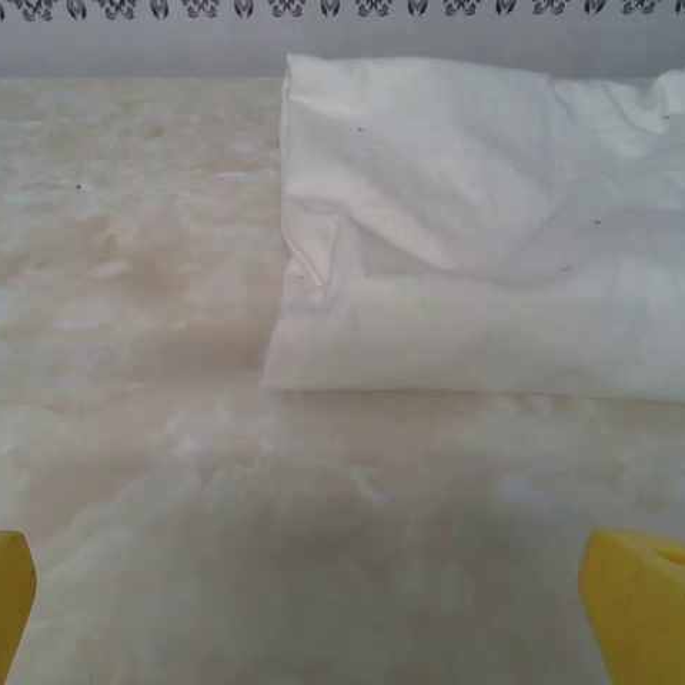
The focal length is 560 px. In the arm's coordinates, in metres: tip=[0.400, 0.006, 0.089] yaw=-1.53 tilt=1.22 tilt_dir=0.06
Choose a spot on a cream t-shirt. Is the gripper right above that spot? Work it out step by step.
Cream t-shirt: at (504, 243)
Going straight down, the gripper lands at: (317, 681)
Offset right in the image ~ 0.084 m
Offset up in the image ~ 0.159 m
Image right, in the arm's axes = (cos(yaw), sin(yaw)) = (cos(-1.53), sin(-1.53)) = (0.041, -0.999)
Image up, in the arm's axes = (-sin(yaw), cos(yaw)) = (0.999, 0.041)
Move = offset right * image right + offset up * image up = 0.084 * (0.041, -0.999) + 0.159 * (0.999, 0.041) = (0.162, -0.077) m
Target = tip + move = (0.400, 0.006) + (0.162, -0.077) = (0.562, -0.071) m
Distance to move = sqrt(0.162**2 + (-0.077)**2) = 0.179 m
Lined up (within 0.02 m)? 0.179 >= 0.02, so no
